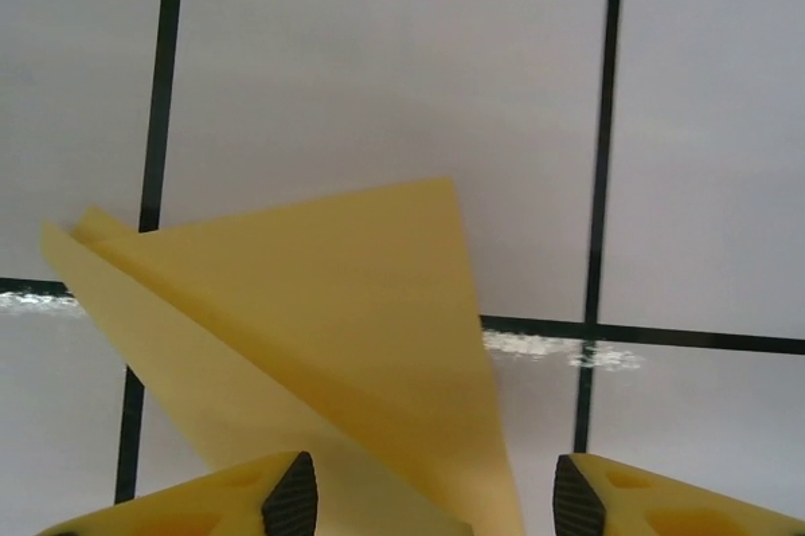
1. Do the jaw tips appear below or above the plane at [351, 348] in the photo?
below
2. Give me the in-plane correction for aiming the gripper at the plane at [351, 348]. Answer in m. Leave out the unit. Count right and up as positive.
[-0.018, 0.007]
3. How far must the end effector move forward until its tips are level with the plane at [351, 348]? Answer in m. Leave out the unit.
0.030
